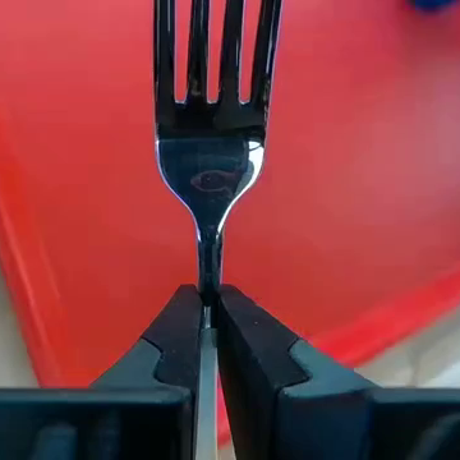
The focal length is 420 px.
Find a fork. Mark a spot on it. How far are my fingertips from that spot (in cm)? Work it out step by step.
Where the fingertips would meet: at (211, 306), depth ≈ 11.0 cm
Fork: at (211, 132), depth ≈ 9.6 cm
Forward = object depth - fingertip depth = 9.6 - 11.0 = -1.4 cm
Right of the fingertips ≈ -0.1 cm
Down from the fingertips ≈ -4.3 cm
Total distance = sqrt(forward^2 + right^2 + down^2) = sqrt((-1.4)^2 + (-0.1)^2 + (-4.3)^2) = 4.5 cm
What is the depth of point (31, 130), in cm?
22.2
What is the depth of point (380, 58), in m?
0.330
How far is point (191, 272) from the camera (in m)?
0.251
